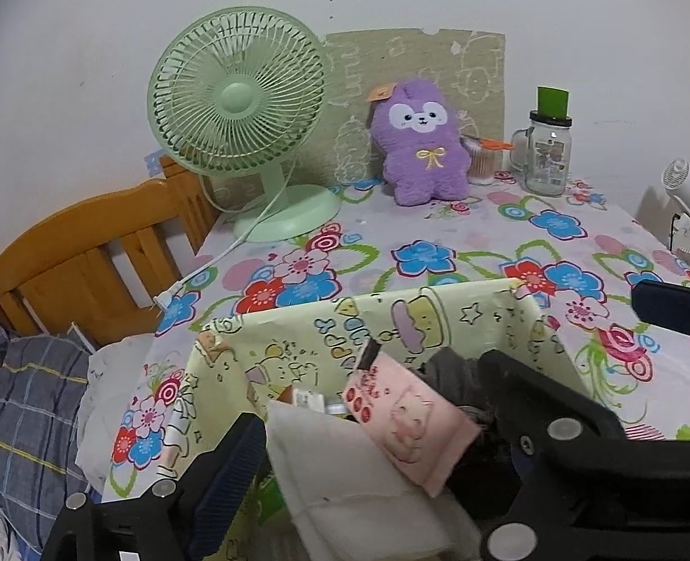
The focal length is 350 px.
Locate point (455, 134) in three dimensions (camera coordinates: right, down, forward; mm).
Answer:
(167, -236, 494)

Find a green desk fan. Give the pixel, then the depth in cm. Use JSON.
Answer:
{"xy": [240, 116], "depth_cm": 34.5}

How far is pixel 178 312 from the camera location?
15.29 inches

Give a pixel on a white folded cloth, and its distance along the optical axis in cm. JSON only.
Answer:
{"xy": [361, 499], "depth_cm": 11.6}

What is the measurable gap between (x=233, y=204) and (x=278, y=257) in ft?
0.843

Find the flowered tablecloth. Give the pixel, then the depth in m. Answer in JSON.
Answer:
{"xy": [428, 257], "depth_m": 0.391}

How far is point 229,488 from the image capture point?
80 millimetres

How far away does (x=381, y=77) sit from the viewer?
1.729ft

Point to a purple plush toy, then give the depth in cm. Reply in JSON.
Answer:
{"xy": [422, 144], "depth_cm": 48.0}

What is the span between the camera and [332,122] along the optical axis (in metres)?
0.573

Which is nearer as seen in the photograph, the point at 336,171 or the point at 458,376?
the point at 458,376

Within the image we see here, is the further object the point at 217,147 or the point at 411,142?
the point at 411,142

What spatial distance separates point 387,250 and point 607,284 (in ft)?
0.872

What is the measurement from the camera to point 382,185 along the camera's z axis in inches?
23.65

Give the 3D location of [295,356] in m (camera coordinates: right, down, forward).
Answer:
(-0.031, 0.046, 0.208)

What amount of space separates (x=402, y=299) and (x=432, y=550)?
0.131 meters

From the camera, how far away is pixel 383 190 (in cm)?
57.7

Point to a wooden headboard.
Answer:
[85, 262]

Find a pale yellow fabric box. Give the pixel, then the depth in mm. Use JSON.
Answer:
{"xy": [383, 313], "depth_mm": 195}

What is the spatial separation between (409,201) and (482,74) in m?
0.302

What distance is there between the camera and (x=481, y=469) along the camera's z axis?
0.150m

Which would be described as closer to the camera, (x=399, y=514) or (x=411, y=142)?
(x=399, y=514)

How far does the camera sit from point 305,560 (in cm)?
15.1
